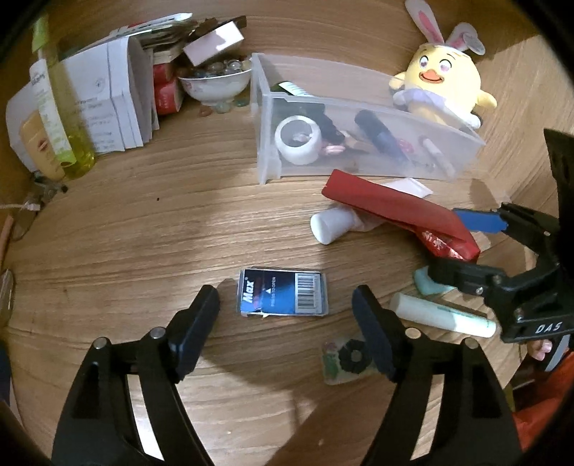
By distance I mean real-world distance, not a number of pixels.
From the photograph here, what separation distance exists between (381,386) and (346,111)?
178 mm

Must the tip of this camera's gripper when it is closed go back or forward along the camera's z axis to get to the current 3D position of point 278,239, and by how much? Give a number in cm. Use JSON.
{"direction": "forward", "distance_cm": 1.9}

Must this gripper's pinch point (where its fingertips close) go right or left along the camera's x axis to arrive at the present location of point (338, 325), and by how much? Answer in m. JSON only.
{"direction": "right", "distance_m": 0.031}

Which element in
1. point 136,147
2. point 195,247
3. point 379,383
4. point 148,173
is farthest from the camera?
point 136,147

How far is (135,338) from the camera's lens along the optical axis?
0.098 meters

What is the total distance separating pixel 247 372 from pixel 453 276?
0.134 m

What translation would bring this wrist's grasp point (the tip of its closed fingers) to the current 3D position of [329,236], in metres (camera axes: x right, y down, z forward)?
(0.027, -0.032, 0.009)

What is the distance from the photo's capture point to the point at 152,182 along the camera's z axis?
169mm

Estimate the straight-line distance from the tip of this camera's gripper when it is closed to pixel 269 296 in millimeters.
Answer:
15

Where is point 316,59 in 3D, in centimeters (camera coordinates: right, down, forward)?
(3.7, -21.7, 21.3)

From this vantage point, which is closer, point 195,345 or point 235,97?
point 195,345

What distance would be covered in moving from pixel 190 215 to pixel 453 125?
32.5cm

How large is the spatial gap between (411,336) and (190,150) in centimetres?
23.0

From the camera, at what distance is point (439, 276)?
116mm

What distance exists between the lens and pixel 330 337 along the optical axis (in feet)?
0.377

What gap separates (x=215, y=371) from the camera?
0.318ft

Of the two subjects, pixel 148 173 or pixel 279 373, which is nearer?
pixel 279 373

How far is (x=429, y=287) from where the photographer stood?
4.97 inches

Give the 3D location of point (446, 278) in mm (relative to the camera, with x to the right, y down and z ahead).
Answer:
(101, 30, 112)

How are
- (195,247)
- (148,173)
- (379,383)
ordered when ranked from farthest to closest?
1. (148,173)
2. (195,247)
3. (379,383)

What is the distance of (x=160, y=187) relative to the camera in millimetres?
166

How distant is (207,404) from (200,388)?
10 mm

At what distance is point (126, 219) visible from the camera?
0.473 feet

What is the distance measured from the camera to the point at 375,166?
0.189 m

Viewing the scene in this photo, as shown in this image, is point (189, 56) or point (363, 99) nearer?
point (189, 56)

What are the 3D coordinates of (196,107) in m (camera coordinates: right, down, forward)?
(-0.127, -0.176, 0.256)

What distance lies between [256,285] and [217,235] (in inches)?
1.89
